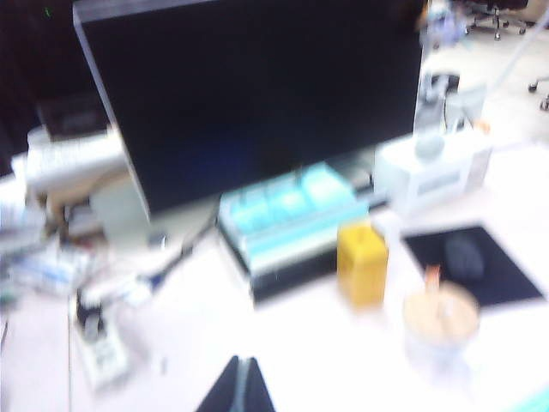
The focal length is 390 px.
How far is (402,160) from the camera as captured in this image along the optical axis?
2.702 ft

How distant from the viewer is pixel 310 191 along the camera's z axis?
79.5 cm

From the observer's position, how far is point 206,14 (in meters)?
0.503

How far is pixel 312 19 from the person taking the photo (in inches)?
22.32

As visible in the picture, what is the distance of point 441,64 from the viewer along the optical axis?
11.801ft

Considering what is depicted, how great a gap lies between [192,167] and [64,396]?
1.301 ft

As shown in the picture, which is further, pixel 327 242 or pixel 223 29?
pixel 327 242

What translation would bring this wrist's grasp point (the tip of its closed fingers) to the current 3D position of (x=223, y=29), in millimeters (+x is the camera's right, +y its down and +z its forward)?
(-69, -275, 427)

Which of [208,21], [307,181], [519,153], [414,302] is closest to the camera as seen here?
[208,21]

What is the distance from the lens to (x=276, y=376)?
586mm

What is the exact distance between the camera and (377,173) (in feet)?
3.010

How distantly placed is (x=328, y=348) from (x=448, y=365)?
0.572 feet

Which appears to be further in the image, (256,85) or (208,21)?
(256,85)

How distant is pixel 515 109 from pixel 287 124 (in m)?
2.852

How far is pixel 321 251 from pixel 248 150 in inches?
9.20

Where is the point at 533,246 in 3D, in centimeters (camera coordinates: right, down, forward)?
(48.1, 7.6, 75.0)

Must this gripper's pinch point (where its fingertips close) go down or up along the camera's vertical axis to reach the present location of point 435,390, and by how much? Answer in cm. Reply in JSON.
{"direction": "down", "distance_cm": 21.8}

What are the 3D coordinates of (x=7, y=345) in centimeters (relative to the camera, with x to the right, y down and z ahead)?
(-47.8, 24.1, 67.7)

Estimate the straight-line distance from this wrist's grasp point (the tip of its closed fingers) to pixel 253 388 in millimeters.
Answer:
12

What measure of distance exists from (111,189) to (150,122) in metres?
0.287

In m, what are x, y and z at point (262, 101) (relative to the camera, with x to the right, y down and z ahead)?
(-0.029, -0.163, 0.603)

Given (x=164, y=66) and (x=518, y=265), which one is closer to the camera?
(x=164, y=66)

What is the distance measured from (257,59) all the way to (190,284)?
0.433 m

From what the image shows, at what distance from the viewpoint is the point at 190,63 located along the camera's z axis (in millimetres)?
526

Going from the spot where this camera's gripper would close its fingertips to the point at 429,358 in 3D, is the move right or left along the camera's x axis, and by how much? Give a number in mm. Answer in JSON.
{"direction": "right", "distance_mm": 224}

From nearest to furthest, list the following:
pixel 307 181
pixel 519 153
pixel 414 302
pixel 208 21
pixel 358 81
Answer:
pixel 208 21
pixel 414 302
pixel 358 81
pixel 307 181
pixel 519 153

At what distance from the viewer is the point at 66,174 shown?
783 millimetres
